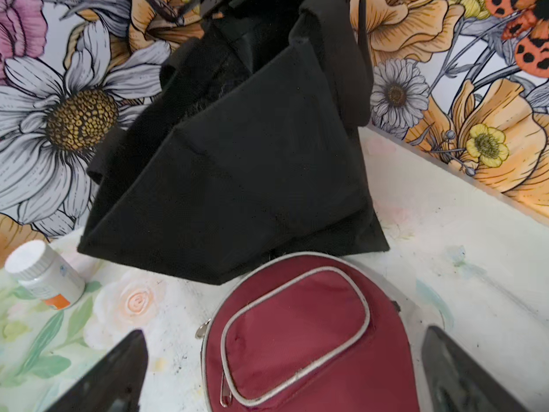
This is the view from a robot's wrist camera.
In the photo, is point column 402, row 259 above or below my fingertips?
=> Above
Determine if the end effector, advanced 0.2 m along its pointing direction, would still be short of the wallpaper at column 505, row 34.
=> Yes
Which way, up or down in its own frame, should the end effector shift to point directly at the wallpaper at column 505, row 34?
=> Up
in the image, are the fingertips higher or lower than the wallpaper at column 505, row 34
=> Lower
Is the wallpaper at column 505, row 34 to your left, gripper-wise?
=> No
